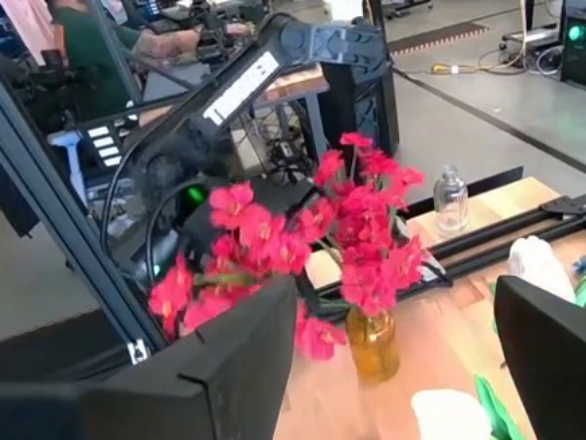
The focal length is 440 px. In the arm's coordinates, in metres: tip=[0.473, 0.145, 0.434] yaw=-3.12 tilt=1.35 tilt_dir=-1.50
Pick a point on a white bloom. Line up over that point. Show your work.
White bloom: at (456, 421)
Spot straight below the gripper: below the image
Gap right in the image ≈ 0.013 m
Gap up in the image ≈ 0.046 m
Image right, in the arm's axes = (cos(yaw), sin(yaw)) = (cos(-3.12), sin(-3.12)) = (-1.000, -0.022)
Image up, in the arm's axes = (-sin(yaw), cos(yaw)) = (0.022, -1.000)
Move = gap right × image right + gap up × image up = 0.013 × (-1.000, -0.022) + 0.046 × (0.022, -1.000) = (-0.012, -0.046) m
Target = tip + move = (0.473, 0.145) + (-0.012, -0.046) = (0.461, 0.099) m
Length of the move = √((-0.012)² + (-0.046)²) = 0.048 m
Already lined up (within 0.02 m)? 0.048 ≥ 0.02, so no
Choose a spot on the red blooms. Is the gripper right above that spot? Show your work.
Red blooms: at (356, 246)
Spot straight below the gripper: below the image
Gap right in the image ≈ -0.044 m
Gap up in the image ≈ 0.256 m
Image right, in the arm's axes = (cos(yaw), sin(yaw)) = (cos(-3.12), sin(-3.12)) = (-1.000, -0.022)
Image up, in the arm's axes = (-sin(yaw), cos(yaw)) = (0.022, -1.000)
Move = gap right × image right + gap up × image up = -0.044 × (-1.000, -0.022) + 0.256 × (0.022, -1.000) = (0.050, -0.255) m
Target = tip + move = (0.473, 0.145) + (0.050, -0.255) = (0.523, -0.110) m
Length of the move = √(0.050² + (-0.255)²) = 0.260 m
Lined up (within 0.02 m)? 0.260 ≥ 0.02, so no
